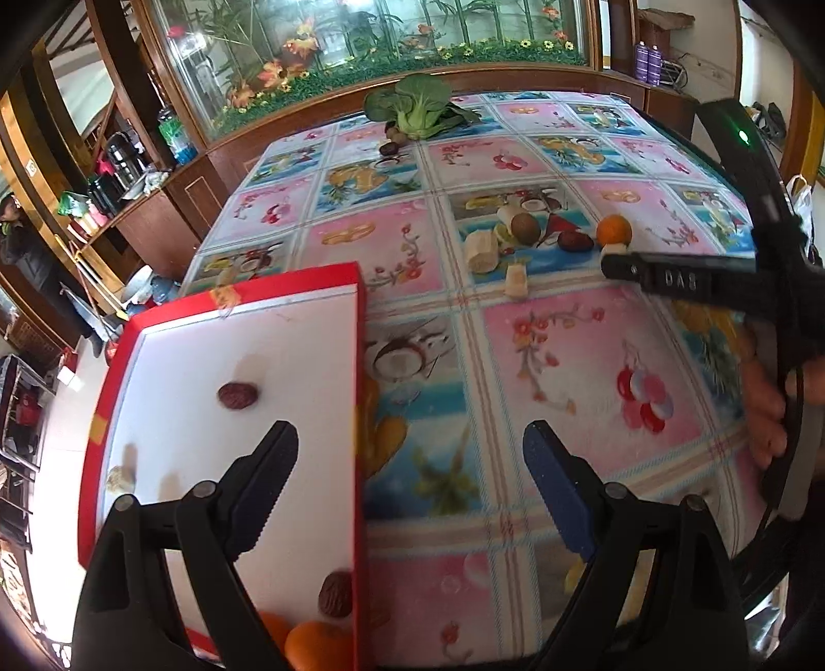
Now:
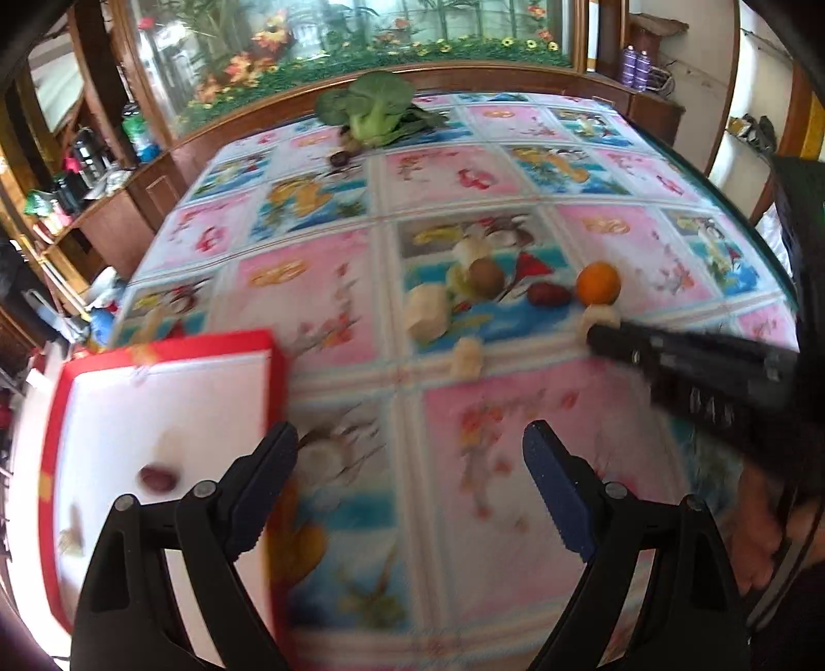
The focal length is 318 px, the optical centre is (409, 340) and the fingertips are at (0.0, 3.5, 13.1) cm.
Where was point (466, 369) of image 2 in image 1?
[516, 286]
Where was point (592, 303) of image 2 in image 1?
[608, 242]
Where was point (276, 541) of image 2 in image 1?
[360, 435]
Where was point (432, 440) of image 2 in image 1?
[492, 342]
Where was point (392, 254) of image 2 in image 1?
[446, 216]
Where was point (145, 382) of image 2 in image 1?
[223, 322]
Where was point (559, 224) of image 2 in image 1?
[581, 194]
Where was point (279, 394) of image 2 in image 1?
[363, 316]
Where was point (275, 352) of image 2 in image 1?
[360, 283]
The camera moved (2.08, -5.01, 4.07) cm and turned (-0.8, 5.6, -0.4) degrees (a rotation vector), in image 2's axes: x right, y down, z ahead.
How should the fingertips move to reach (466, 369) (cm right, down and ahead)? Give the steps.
Match in image 1: (516, 286)
Lens distortion: small
Without the rotation = (516, 286) rotated by (0.8, -5.6, 0.4) degrees = (483, 284)
Parallax in y = 284 - 369 = -85 px
Pixels from centre = 284 - 340 = -56 px
Depth = (focal length * move down - pixels from centre * move ahead) / parallax = (318 * (-5.01) - (-56) * 4.07) / (-85) = (-1593.18 - (-227.92)) / (-85) = -1365.26 / (-85) = 16.1 cm
Right of the camera = (x - centre x) * depth / focal length = (466 - 409) * 16.1 / 318 = 2.9 cm
Down from the camera = (y - centre y) * depth / focal length = (369 - 340) * 16.1 / 318 = 1.5 cm
From the fingertips = (right, down, depth) - fingertips = (2.9, 1.5, 16.1) - (0.0, 3.5, 13.1) = (2.9, -2.0, 3.0) cm
Between the fingers? no
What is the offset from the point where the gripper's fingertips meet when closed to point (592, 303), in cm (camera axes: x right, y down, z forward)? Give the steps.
Match in image 1: (608, 242)
Lens distortion: too large to triangulate
Estimated depth ~ 16.8 cm
Right of the camera ~ 11.0 cm
Down from the camera ~ -2.2 cm
From the fingertips = (right, down, depth) - fingertips = (11.0, -2.2, 16.8) - (0.0, 3.5, 13.1) = (11.0, -5.7, 3.7) cm
Between the fingers? no
